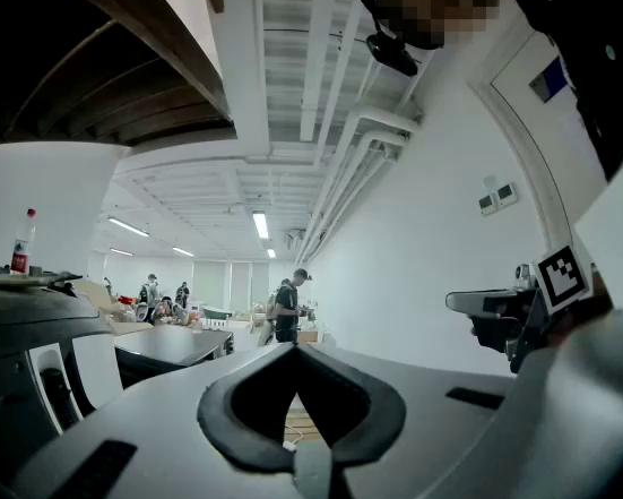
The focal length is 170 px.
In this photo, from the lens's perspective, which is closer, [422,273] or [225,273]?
[422,273]

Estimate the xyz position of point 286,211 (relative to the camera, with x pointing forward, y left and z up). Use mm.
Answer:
(3179, 467, 736)

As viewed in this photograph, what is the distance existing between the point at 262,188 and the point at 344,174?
1319 millimetres

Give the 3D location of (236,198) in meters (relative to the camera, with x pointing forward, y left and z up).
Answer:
(2.246, 1.048, 0.739)

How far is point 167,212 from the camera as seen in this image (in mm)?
2685

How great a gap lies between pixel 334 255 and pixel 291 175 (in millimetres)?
1710

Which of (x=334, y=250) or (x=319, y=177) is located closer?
(x=319, y=177)

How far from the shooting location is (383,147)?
1340mm

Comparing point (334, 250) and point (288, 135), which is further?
point (334, 250)

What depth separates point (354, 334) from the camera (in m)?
2.110

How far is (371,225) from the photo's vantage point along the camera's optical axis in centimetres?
186.4

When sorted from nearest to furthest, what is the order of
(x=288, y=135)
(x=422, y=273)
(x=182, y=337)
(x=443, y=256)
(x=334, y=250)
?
(x=182, y=337) < (x=443, y=256) < (x=422, y=273) < (x=288, y=135) < (x=334, y=250)

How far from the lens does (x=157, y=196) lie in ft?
7.343

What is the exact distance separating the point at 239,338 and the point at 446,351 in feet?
12.349

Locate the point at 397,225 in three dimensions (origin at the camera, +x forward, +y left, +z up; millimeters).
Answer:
(1387, -734, 208)

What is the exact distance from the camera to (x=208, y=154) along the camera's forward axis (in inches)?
53.79

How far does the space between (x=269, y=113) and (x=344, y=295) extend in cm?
251.6

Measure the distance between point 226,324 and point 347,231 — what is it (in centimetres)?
330.9

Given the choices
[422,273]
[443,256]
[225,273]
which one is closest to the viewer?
[443,256]

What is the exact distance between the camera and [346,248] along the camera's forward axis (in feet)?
8.553

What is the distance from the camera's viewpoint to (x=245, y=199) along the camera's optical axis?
2630 millimetres

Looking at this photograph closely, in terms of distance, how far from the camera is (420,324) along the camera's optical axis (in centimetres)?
104.0

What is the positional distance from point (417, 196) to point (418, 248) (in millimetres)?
378
